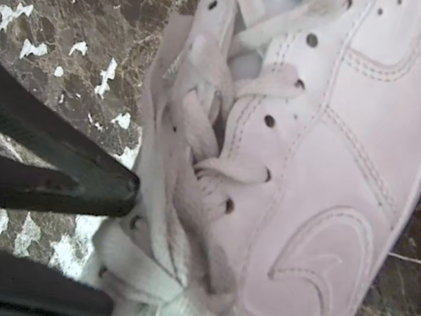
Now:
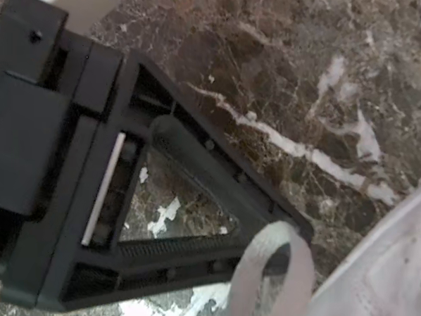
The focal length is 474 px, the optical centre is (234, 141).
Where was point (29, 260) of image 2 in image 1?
moved
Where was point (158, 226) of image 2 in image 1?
[103, 87]
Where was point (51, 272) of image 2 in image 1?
moved
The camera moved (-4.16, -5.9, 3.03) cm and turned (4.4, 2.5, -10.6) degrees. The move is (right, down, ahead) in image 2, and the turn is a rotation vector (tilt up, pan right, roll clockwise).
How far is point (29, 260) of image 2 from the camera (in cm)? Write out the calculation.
Same point in image 1: it moved, so can't triangulate
Depth ≈ 11.2 cm
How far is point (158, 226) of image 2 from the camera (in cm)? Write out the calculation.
Same point in image 1: (103, 87)
Lens distortion: small, but non-square pixels can throw off triangulation
Depth ≈ 22.3 cm
